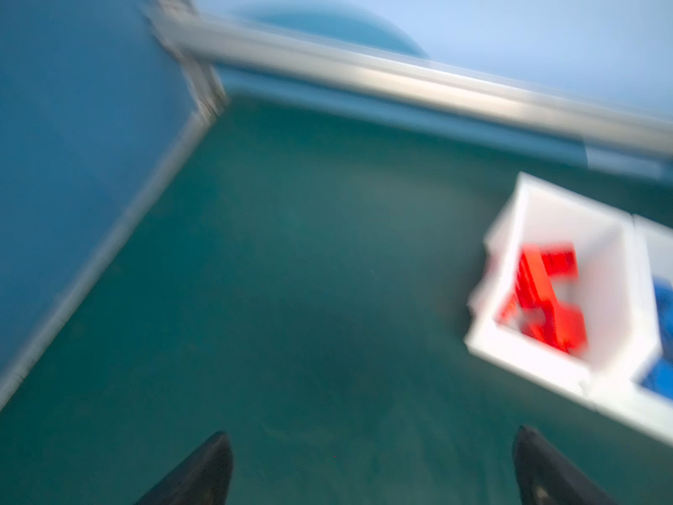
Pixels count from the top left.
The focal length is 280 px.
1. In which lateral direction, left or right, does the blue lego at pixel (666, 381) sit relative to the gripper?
Right.
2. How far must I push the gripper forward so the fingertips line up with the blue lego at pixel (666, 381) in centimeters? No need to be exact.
12 cm.
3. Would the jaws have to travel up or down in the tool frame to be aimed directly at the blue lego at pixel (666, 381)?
Down.
